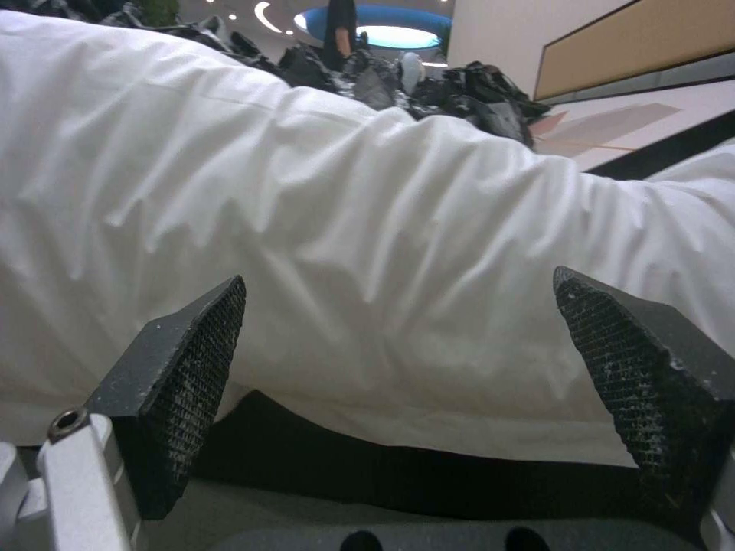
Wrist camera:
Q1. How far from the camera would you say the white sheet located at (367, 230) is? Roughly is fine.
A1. 36 centimeters

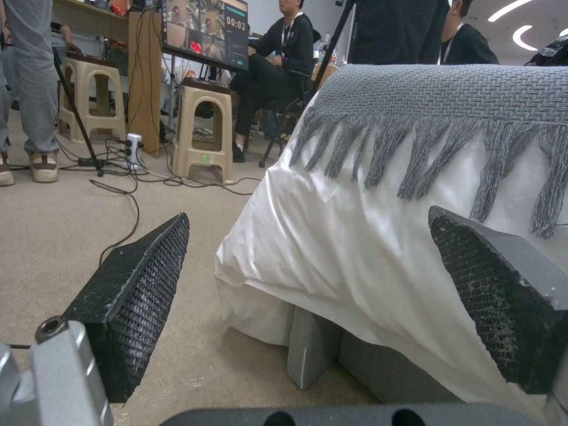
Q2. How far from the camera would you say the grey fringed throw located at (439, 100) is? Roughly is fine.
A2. 46 centimeters

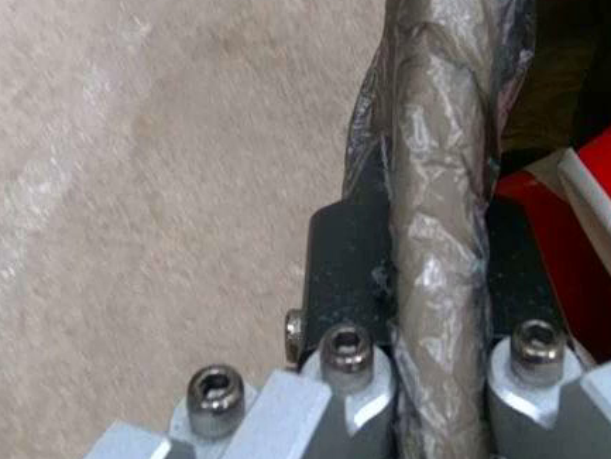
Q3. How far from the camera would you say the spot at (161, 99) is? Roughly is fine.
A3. 62 centimeters

